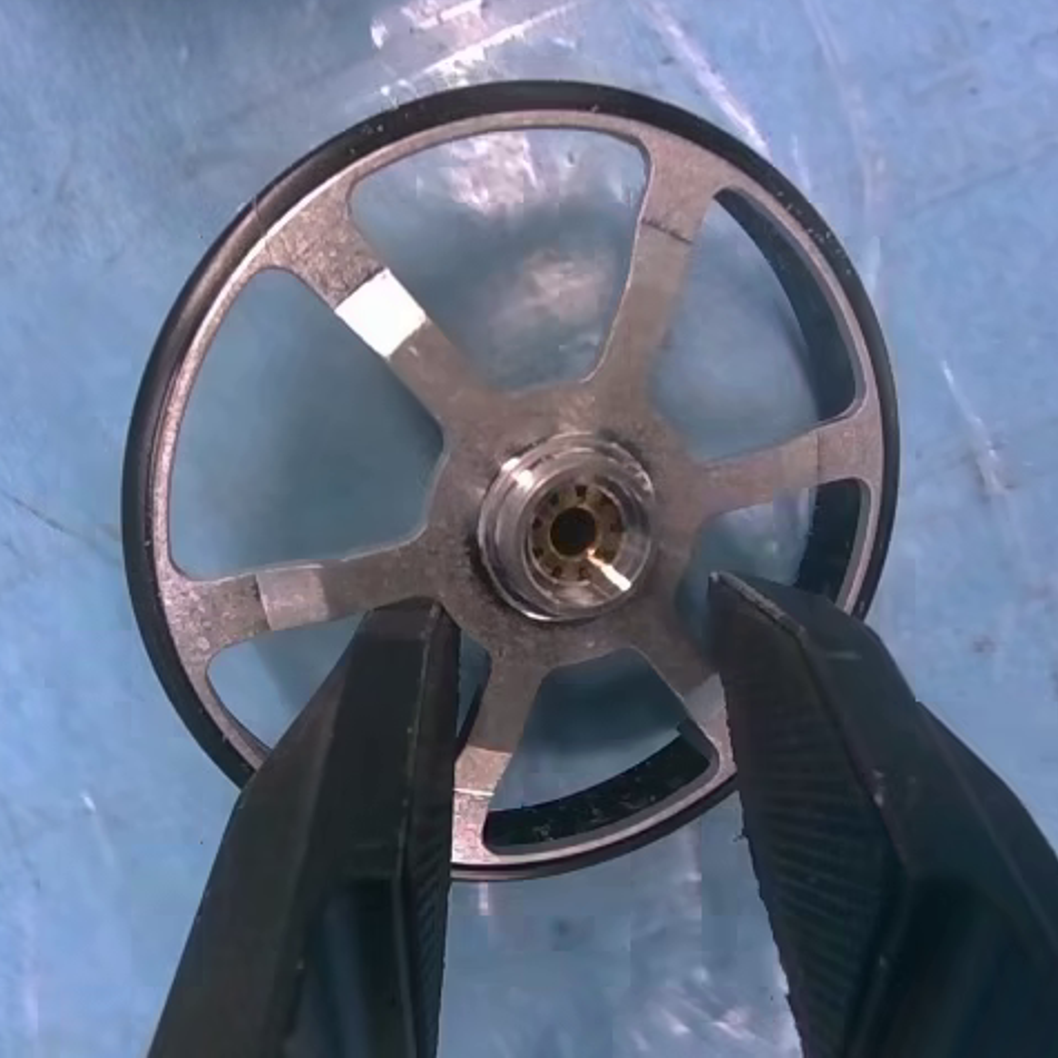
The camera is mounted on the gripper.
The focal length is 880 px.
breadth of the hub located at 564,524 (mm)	17
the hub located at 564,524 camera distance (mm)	89
